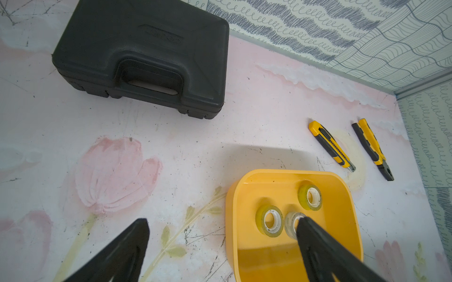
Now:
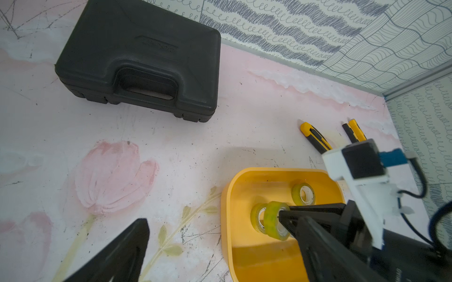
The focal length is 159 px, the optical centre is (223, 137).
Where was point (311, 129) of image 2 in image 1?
[320, 128]
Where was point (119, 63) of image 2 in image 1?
[121, 54]
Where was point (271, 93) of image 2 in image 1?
[279, 89]
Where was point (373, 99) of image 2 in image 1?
[385, 98]
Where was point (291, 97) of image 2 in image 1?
[300, 93]
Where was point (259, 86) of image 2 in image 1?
[267, 81]
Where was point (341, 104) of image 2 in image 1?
[351, 102]
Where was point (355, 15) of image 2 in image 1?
[374, 7]
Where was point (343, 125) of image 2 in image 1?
[353, 125]
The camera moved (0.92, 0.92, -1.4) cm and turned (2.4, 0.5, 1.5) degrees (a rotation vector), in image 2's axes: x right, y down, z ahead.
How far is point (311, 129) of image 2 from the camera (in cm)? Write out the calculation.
In image 1: (320, 128)
Lens distortion: small
With the camera's turn undone = (320, 128) rotated by (-2.4, -0.5, -1.5) degrees = (318, 132)
Shift in x = 318 − 311 = 7 px, too small to triangulate
Depth ≈ 40.5 cm
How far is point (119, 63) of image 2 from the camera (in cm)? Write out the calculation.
In image 1: (121, 54)
Lens distortion: small, but non-square pixels can throw off triangulation
Depth ≈ 24.2 cm
